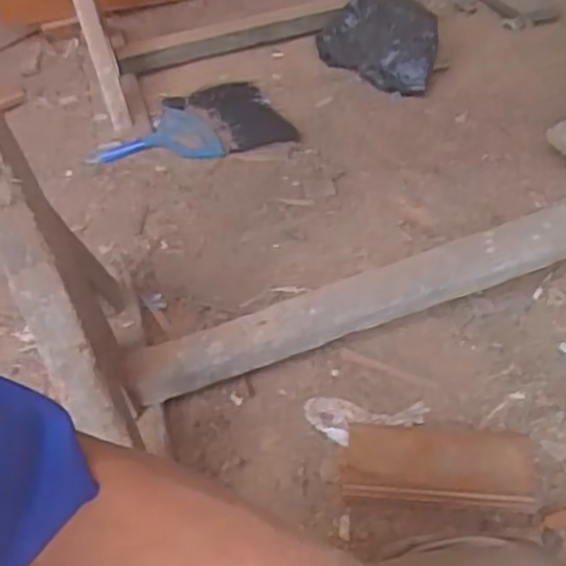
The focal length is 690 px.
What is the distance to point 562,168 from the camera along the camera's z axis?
1280mm

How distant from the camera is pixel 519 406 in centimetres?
84.5

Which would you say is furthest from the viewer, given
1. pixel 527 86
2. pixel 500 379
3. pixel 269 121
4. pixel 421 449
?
pixel 527 86

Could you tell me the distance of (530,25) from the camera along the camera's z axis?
5.828 feet

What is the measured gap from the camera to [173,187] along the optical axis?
1.274m

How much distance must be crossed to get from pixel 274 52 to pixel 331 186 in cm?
57.2

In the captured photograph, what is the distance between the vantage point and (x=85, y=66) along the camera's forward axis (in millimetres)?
1723

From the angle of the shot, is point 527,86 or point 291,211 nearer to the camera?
point 291,211

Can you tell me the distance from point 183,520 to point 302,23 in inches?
57.53

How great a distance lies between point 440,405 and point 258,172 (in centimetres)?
57.6

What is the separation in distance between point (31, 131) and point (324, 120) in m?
0.663

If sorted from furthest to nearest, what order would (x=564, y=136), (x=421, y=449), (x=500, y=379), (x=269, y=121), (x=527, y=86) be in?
(x=527, y=86)
(x=269, y=121)
(x=564, y=136)
(x=500, y=379)
(x=421, y=449)

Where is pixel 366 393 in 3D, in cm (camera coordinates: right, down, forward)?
(10.7, 14.1, 87.7)

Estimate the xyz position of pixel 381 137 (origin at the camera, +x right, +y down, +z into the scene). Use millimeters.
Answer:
(201, -297, 1384)

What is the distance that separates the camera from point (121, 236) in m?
1.157

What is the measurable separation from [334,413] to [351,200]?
1.520 feet

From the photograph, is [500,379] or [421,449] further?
[500,379]

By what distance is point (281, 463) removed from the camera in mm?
811

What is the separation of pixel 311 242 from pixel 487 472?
0.497 meters

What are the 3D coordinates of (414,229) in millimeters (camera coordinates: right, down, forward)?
(218, -88, 1121)

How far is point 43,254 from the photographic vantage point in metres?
0.663

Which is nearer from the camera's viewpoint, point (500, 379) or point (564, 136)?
point (500, 379)

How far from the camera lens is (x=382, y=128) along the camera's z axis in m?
1.400
